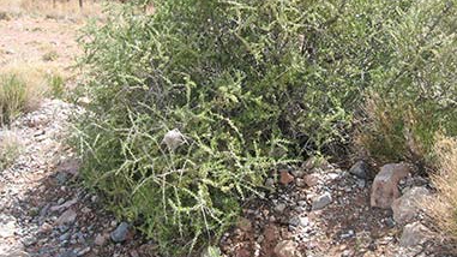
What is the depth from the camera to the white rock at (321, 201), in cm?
364.5
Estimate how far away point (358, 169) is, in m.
3.86
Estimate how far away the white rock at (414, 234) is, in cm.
319.1
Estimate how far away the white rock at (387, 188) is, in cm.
354.9
